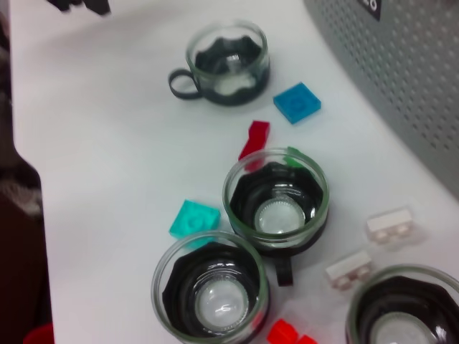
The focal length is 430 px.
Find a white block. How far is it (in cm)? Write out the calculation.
Position in the image: (353, 268)
Endpoints: (331, 281), (371, 259)
Size in the image = √((371 - 331)² + (281 - 259)²) = 46 px
Actual size ≈ 3.2 cm
Depth = focal length · actual size / size in the image = 430 · 3.2 / 46 = 29.9 cm
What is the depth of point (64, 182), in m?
0.41
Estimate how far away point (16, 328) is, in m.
1.02
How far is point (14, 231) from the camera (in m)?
1.06
